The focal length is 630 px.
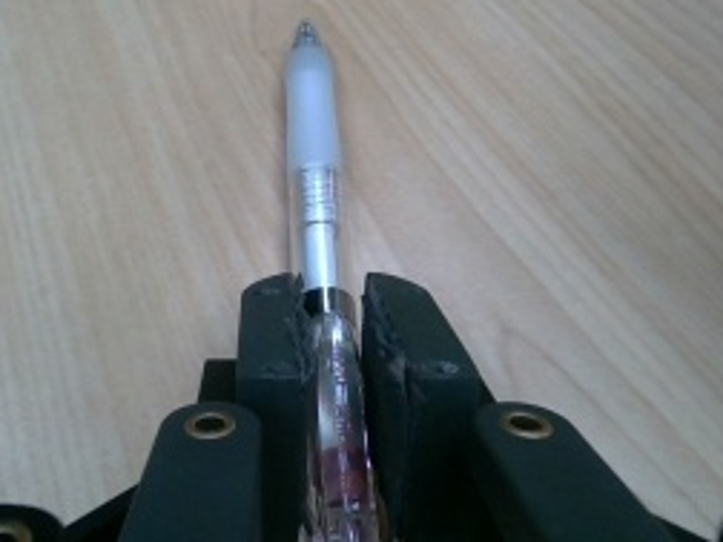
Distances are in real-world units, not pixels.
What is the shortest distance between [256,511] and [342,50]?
13.4 centimetres

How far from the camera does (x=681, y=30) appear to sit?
174 millimetres

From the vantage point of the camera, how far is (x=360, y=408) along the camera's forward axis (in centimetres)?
8.9

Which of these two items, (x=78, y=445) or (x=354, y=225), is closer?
(x=78, y=445)

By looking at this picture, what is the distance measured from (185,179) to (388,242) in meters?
0.048

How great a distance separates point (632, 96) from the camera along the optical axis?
0.159 metres

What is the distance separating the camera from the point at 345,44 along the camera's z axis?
16.6 centimetres

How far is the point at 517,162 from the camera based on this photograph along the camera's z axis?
145mm

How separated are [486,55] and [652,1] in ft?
0.170

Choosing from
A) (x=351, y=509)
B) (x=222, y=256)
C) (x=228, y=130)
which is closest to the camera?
(x=351, y=509)

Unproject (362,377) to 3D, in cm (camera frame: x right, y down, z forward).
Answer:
(0.0, 1.6, 9.2)

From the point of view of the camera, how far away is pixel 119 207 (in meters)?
0.132

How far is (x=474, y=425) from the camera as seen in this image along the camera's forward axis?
71 millimetres

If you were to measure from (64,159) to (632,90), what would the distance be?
13.6 cm

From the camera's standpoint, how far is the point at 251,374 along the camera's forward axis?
7.2 cm

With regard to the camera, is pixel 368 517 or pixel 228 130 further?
pixel 228 130

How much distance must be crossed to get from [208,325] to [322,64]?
2.90 inches

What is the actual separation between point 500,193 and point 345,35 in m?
0.064

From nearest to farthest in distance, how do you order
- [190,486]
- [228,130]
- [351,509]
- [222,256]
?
1. [190,486]
2. [351,509]
3. [222,256]
4. [228,130]

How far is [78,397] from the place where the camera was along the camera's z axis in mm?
107

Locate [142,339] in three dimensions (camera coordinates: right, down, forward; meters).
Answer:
(-0.042, 0.013, 0.115)

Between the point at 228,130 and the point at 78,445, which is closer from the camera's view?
the point at 78,445

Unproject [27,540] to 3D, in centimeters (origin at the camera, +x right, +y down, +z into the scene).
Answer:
(-3.0, 2.4, 5.2)
